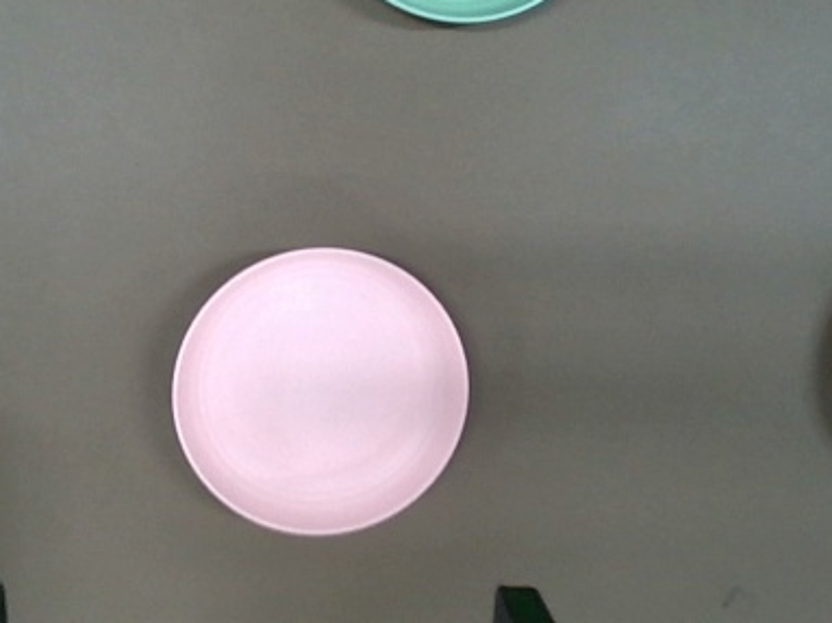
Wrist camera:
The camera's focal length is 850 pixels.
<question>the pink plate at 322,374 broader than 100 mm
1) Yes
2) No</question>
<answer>1</answer>
